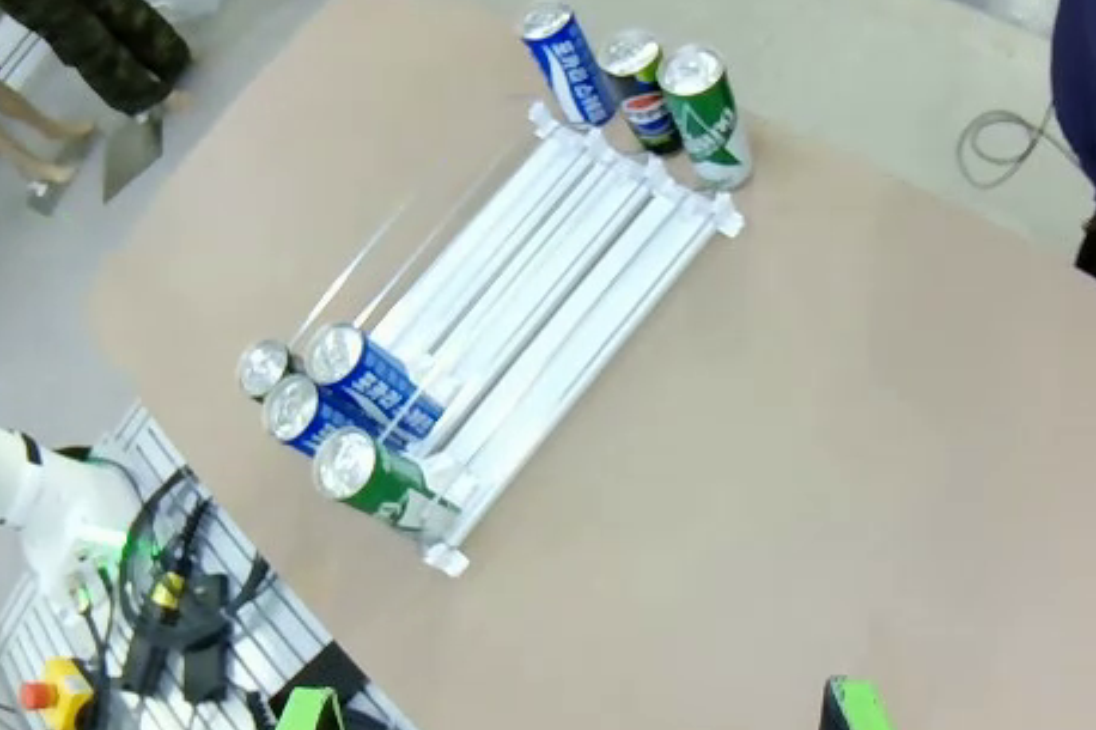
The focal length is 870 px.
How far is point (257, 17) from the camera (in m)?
2.756
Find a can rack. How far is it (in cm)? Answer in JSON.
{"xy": [522, 309], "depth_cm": 74.9}
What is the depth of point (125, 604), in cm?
94.6
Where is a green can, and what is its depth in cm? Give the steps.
Pixel: (357, 472)
Opposite edges: (367, 511), (399, 455)
Apparent size = sqrt((399 - 367)^2 + (511 - 455)^2) = 64 px
Physical size: about 4.6 cm
Distance from the camera = focal length * physical size / apparent size = 870 * 4.6 / 64 = 62.5 cm
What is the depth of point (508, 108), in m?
0.853
